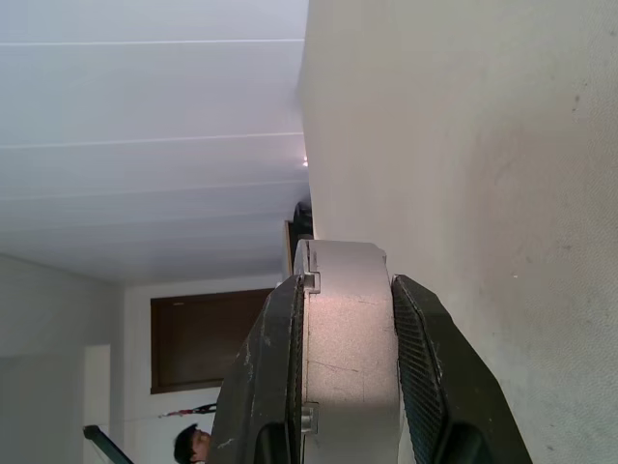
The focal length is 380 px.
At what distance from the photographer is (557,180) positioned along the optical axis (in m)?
0.140

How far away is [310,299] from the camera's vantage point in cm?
9.4

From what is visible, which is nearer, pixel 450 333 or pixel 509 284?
pixel 450 333

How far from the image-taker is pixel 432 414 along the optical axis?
0.068m

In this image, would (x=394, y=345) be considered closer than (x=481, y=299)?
Yes

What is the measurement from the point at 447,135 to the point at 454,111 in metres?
0.014

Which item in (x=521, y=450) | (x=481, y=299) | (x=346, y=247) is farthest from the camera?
(x=481, y=299)

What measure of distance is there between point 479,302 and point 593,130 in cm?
10.4

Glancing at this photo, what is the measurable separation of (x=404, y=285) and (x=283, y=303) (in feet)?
0.098

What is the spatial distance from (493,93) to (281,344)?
158 mm

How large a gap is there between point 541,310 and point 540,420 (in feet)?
0.157

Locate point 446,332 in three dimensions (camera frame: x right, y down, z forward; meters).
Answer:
(0.029, 0.020, 0.076)

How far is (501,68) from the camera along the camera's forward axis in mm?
163

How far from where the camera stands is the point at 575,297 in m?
0.137

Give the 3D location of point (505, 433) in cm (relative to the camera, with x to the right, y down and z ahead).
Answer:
(3.3, 3.3, 6.1)

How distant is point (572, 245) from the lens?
0.447ft

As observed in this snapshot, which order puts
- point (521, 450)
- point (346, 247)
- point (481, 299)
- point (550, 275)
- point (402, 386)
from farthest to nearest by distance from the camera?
point (481, 299)
point (550, 275)
point (346, 247)
point (402, 386)
point (521, 450)

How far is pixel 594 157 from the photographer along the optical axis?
0.124 metres

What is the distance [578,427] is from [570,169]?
9.6 cm

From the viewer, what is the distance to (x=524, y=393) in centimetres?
16.8

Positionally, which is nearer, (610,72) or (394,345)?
(394,345)

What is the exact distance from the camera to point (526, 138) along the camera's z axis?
15.3 centimetres

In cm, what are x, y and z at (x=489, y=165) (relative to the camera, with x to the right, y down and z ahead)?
(8.8, -3.1, 18.0)
